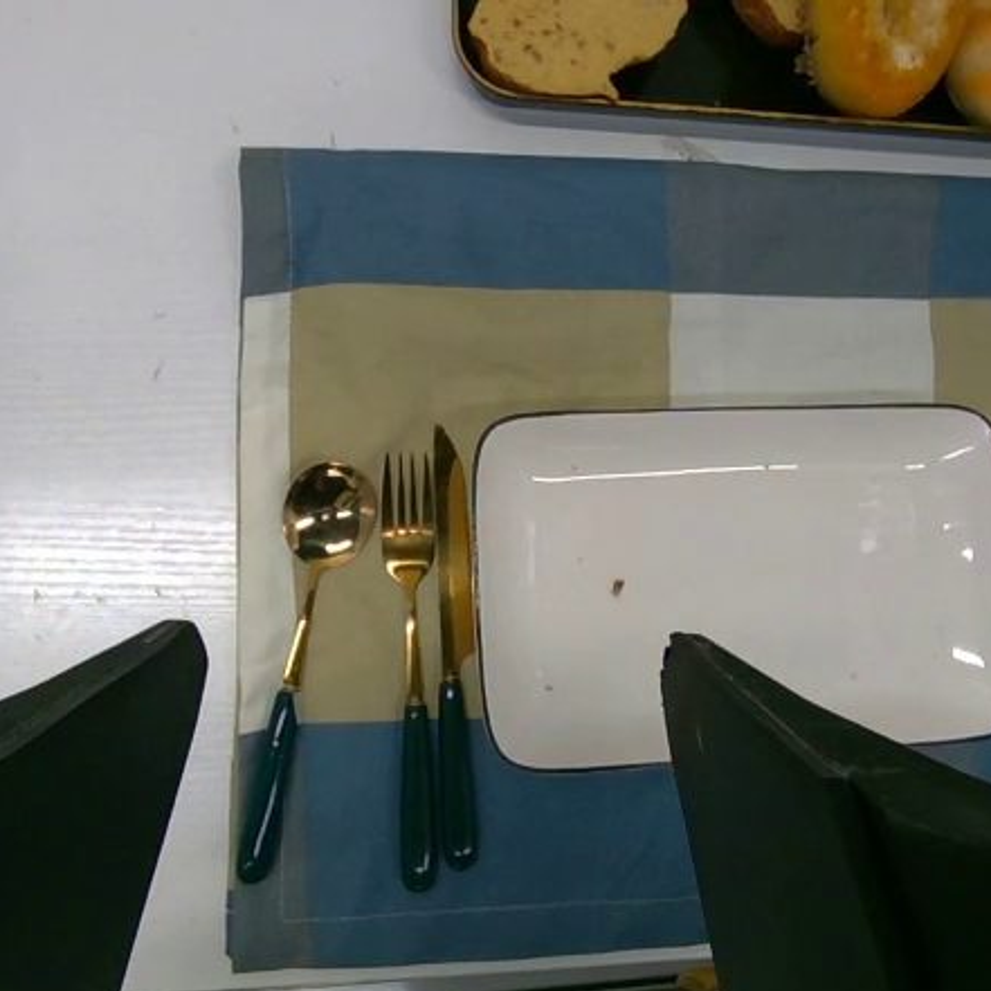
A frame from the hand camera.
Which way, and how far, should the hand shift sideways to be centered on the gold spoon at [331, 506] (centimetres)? 5.2 centimetres left, more or less.
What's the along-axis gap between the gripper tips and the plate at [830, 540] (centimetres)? Still 18.4 centimetres.
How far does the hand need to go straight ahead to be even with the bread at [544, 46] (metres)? 0.349 metres ahead.
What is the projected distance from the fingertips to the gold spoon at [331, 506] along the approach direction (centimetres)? I'd say 17.3 centimetres.
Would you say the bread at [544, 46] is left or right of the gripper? Pretty sure it's right.
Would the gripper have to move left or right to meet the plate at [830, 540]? Right, no doubt.
